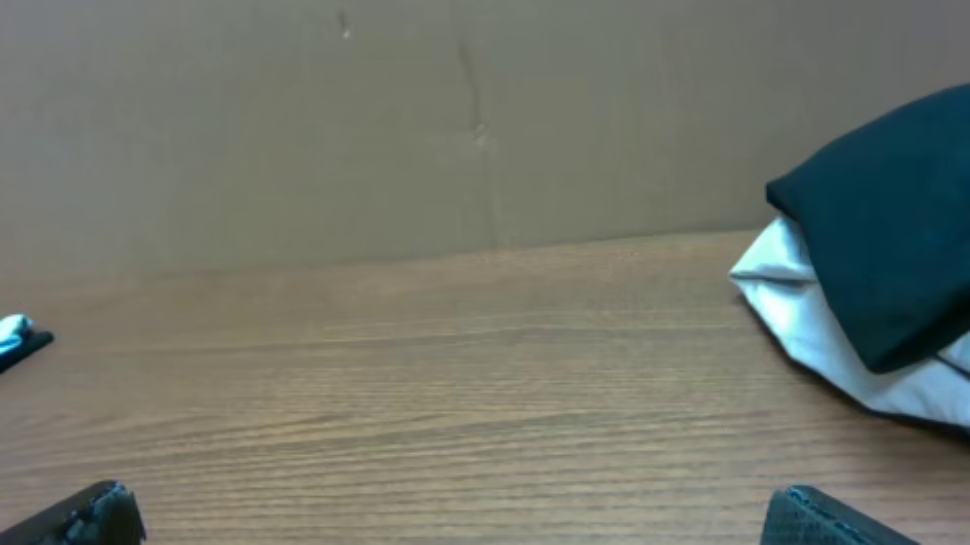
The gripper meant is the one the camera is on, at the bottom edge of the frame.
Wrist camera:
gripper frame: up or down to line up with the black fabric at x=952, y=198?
Down.

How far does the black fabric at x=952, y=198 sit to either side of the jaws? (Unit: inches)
Right by 8.8 inches.

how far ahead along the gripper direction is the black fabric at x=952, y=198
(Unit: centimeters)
21.4 centimeters.

